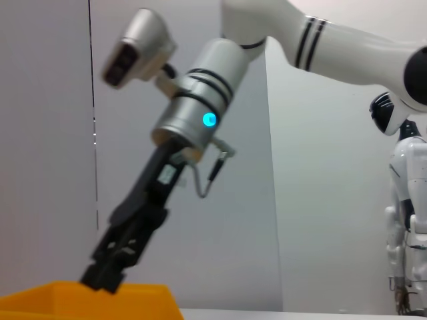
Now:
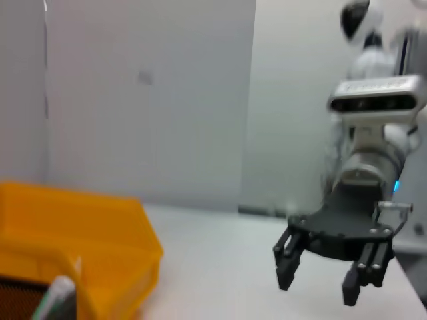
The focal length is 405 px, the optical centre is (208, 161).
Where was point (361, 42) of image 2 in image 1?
[397, 130]
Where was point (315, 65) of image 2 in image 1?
[358, 160]
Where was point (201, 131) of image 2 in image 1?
[235, 226]
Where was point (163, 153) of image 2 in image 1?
[202, 250]
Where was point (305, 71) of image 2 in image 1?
[349, 167]
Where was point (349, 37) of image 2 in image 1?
[384, 129]
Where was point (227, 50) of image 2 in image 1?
[248, 150]
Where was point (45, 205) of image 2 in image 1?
[86, 298]
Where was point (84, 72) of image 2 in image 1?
[127, 186]
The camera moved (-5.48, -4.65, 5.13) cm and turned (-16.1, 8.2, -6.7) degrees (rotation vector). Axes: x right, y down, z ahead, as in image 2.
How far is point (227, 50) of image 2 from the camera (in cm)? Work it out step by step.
Same point in image 1: (248, 150)
Lens distortion: small
With the camera's turn undone = (248, 150) rotated by (16.1, -8.2, 6.7) degrees = (198, 34)
Shift in x = 198 - 227 = -29 px
Pixels from centre = 198 - 208 = -10 px
Depth = (focal length * move right - pixels from centre * move ahead) / shift = (405 * (-5.48) - (-10) * 5.13) / (-29) = (-2219.4 - (-51.3)) / (-29) = -2168.1 / (-29) = 74.8 cm
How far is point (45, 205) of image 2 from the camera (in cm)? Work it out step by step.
Same point in image 1: (86, 298)
Lens distortion: small
With the camera's turn undone = (86, 298) rotated by (16.1, -8.2, 6.7) degrees = (18, 165)
Shift in y = 165 - 205 = -40 px
Pixels from centre = 165 - 161 = 4 px
Depth = (focal length * move down - pixels from centre * move ahead) / shift = (405 * (-4.65) - 4 * 5.13) / (-40) = (-1883.25 - 20.52) / (-40) = -1903.77 / (-40) = 47.6 cm
